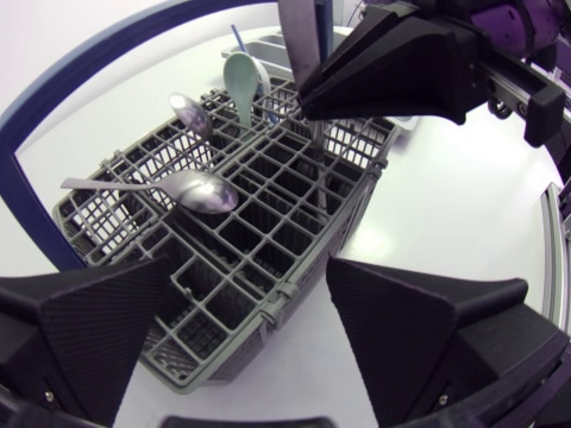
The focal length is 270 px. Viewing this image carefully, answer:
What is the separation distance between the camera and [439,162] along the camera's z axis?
13.51 inches

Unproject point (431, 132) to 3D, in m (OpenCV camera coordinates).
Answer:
(0.245, -0.127, 0.386)

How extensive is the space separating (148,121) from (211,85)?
0.479ft

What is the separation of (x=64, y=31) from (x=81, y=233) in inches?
20.65

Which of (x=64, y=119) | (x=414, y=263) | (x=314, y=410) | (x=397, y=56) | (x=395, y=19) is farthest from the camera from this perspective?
(x=64, y=119)

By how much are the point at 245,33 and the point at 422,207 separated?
0.690 m

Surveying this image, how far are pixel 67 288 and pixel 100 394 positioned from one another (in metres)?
0.032

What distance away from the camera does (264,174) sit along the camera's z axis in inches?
6.75

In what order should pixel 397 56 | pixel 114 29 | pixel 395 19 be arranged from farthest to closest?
pixel 395 19, pixel 397 56, pixel 114 29

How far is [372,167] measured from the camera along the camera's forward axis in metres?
0.160

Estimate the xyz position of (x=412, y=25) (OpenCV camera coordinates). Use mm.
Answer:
(58, -78, 86)

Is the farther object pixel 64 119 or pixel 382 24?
pixel 64 119

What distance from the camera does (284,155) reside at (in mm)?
171

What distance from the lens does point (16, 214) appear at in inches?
2.14

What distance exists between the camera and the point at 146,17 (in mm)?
62

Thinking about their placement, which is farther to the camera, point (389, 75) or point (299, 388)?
point (299, 388)

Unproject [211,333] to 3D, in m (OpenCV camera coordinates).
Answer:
(-0.058, 0.100, 0.202)

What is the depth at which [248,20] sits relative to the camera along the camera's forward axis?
0.740 m

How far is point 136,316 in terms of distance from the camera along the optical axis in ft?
0.236

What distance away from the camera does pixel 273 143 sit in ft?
0.556

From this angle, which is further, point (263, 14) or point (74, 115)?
point (263, 14)

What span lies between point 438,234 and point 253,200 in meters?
0.235

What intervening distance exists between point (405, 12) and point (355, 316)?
0.503ft
